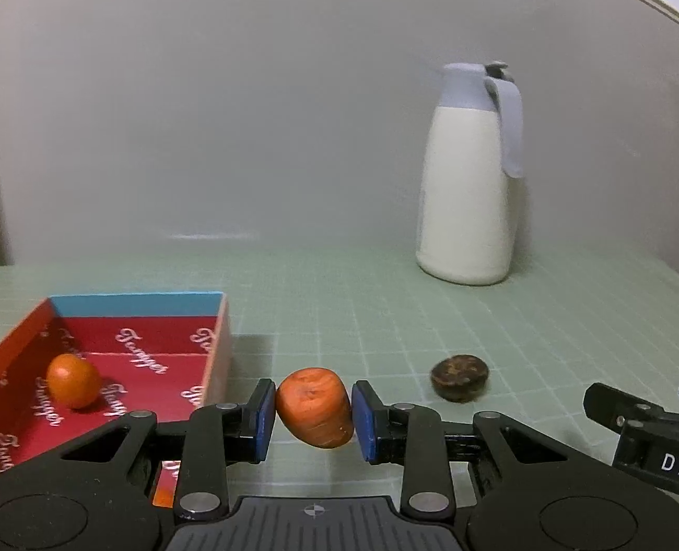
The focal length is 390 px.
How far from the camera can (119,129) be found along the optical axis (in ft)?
1.620

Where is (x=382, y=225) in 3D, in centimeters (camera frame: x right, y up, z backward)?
(6.4, 7.5, -57.4)

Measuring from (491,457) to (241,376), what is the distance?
248 mm

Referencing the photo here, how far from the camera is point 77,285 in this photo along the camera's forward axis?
17.05 inches

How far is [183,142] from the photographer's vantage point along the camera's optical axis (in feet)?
1.679

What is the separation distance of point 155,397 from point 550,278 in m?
0.513

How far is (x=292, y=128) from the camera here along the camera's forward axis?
0.516 metres

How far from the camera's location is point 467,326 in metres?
0.376

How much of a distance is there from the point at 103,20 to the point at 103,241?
369mm

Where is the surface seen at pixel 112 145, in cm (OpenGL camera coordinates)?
(-34.2, 20.4, -50.1)

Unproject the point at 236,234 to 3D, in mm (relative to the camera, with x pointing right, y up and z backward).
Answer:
(-153, 62, -566)

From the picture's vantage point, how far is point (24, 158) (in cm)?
48.6

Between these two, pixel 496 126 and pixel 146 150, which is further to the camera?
pixel 146 150

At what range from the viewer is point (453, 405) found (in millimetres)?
267

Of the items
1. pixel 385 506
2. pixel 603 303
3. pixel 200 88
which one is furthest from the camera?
pixel 200 88

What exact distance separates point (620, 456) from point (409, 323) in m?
0.267

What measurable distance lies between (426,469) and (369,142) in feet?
1.682

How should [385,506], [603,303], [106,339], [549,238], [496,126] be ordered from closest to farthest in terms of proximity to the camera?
[385,506], [106,339], [496,126], [603,303], [549,238]

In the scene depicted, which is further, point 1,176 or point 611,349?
point 1,176

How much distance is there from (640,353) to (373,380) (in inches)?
11.80

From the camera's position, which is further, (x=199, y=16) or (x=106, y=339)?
(x=199, y=16)

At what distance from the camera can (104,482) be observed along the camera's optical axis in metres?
0.056

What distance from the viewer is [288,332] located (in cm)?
35.9
